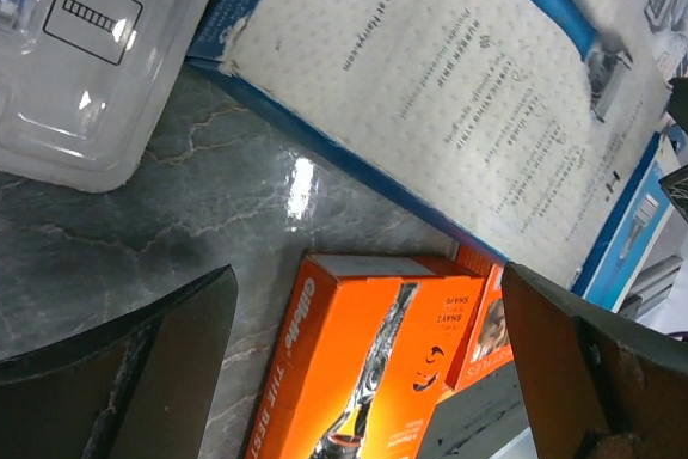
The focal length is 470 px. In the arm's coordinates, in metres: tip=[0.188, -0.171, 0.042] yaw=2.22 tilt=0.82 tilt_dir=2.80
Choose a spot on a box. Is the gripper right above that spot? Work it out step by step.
Box: pixel (374, 325)
Going straight down, the gripper lands at: (299, 234)
Gap right in the image ≈ 0.018 m
Gap up in the image ≈ -0.039 m
Image right, in the arm's axes = (cos(yaw), sin(yaw)) = (cos(2.22), sin(2.22)) = (-0.605, 0.797)
Image up, in the arm's axes = (-sin(yaw), cos(yaw)) = (-0.797, -0.605)
Move = gap right * image right + gap up * image up = 0.018 * (-0.605, 0.797) + (-0.039) * (-0.797, -0.605) = (0.020, 0.038) m
Goal = tip + move = (0.188, -0.171) + (0.020, 0.038) = (0.208, -0.133) m
Length of the move = sqrt(0.020^2 + 0.038^2) = 0.043 m
Lined up (within 0.02 m)? 0.043 >= 0.02, so no
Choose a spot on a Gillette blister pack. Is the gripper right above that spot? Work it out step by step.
Gillette blister pack: pixel (93, 11)
Going straight down, the gripper lands at: (299, 234)
Gap right in the image ≈ -0.052 m
Gap up in the image ≈ 0.079 m
Image right, in the arm's axes = (cos(yaw), sin(yaw)) = (cos(2.22), sin(2.22)) = (-0.605, 0.797)
Image up, in the arm's axes = (-sin(yaw), cos(yaw)) = (-0.797, -0.605)
Move = gap right * image right + gap up * image up = -0.052 * (-0.605, 0.797) + 0.079 * (-0.797, -0.605) = (-0.032, -0.089) m
Goal = tip + move = (0.188, -0.171) + (-0.032, -0.089) = (0.156, -0.260) m
Length of the move = sqrt((-0.032)^2 + (-0.089)^2) = 0.095 m
Lined up (within 0.02 m)? 0.095 >= 0.02, so no
